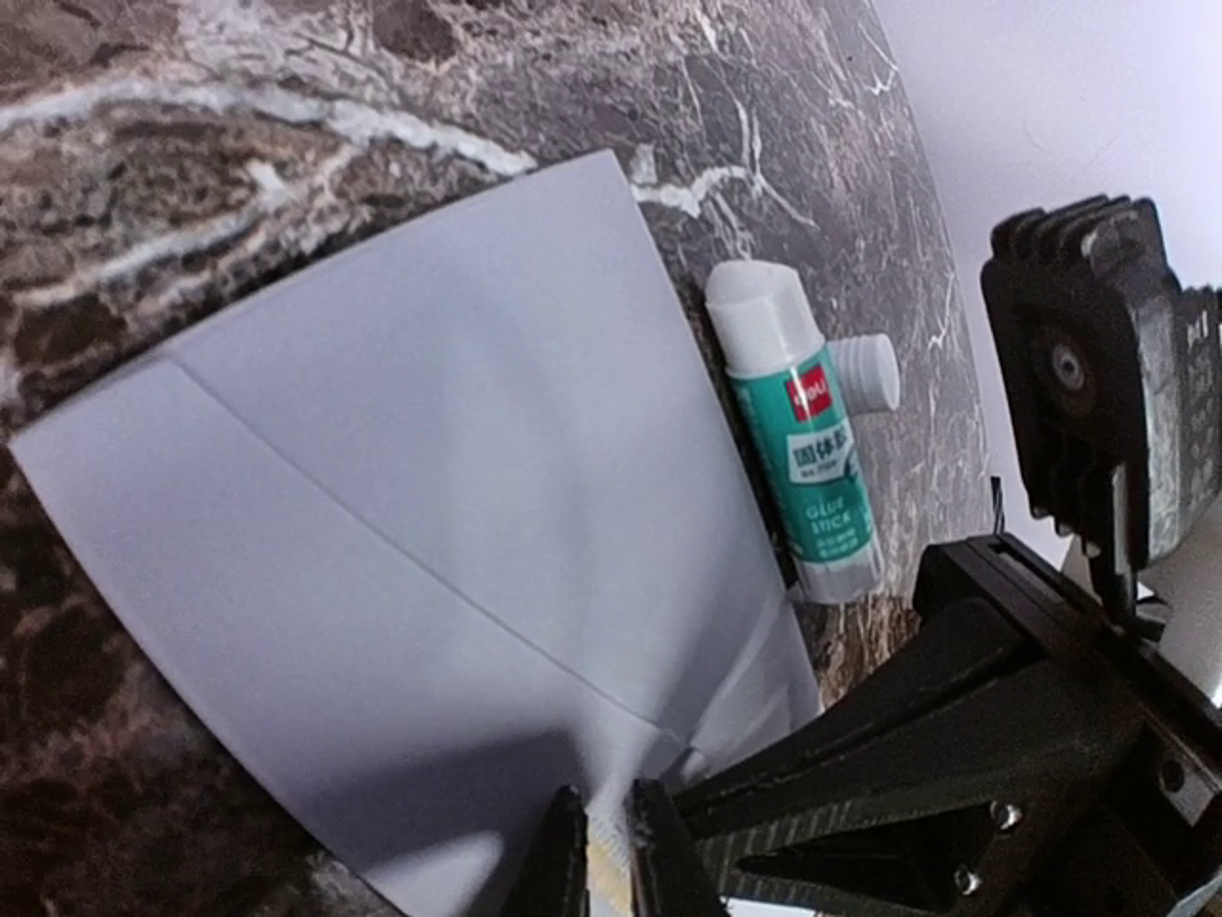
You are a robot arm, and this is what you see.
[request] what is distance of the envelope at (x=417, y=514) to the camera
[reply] 3 in
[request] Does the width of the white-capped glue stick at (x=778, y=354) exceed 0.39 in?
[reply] Yes
